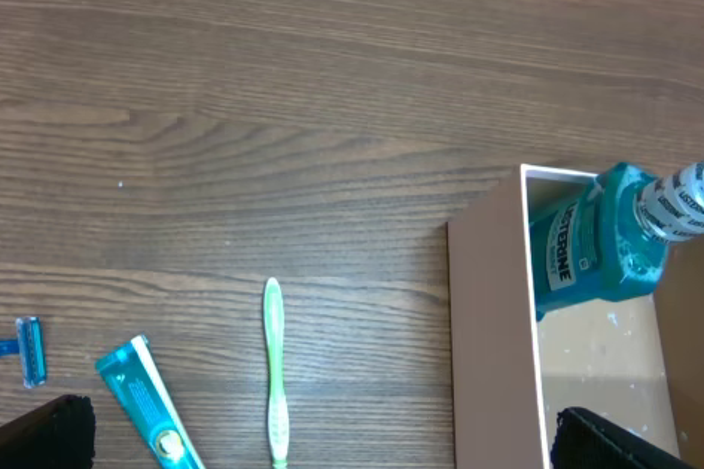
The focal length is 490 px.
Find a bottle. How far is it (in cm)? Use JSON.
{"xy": [603, 235], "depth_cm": 25.5}
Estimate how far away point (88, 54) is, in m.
0.368
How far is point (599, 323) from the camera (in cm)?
38.3
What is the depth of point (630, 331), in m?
0.387
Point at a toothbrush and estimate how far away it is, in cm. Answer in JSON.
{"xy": [279, 420], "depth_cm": 30.9}
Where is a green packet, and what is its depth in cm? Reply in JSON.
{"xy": [127, 368], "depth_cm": 30.2}
